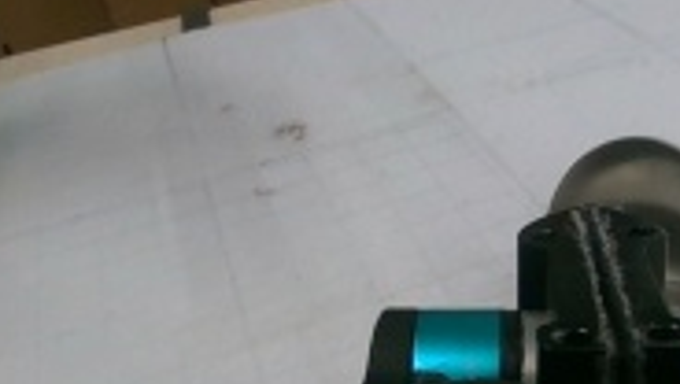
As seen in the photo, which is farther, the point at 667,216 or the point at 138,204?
the point at 138,204

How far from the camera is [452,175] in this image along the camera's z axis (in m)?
0.359

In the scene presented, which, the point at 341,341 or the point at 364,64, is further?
the point at 364,64

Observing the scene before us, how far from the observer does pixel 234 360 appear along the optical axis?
0.286 metres

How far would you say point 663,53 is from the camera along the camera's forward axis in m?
0.423

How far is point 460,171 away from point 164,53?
0.851ft

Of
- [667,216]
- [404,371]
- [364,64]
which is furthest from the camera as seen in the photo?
[364,64]

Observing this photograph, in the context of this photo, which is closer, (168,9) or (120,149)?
(120,149)

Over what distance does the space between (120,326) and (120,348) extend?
0.043ft

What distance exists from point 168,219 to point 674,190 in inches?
8.89

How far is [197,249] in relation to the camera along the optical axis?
0.350 metres

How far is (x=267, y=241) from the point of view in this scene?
343 mm

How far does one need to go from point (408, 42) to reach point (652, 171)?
0.919 ft

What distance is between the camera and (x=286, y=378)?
273mm

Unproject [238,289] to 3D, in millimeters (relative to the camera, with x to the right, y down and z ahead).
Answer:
(-37, 38, 319)

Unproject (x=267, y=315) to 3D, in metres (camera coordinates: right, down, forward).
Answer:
(-0.025, 0.046, 0.302)

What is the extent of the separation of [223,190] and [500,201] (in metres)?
0.130

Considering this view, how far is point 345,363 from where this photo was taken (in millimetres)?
272

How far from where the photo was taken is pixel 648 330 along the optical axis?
7.0cm

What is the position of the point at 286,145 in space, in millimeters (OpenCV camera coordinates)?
(-24, -22, 413)

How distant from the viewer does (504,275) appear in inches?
11.57

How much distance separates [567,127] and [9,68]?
40.3 cm

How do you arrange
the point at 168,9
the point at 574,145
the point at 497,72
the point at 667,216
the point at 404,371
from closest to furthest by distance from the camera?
the point at 404,371
the point at 667,216
the point at 574,145
the point at 497,72
the point at 168,9
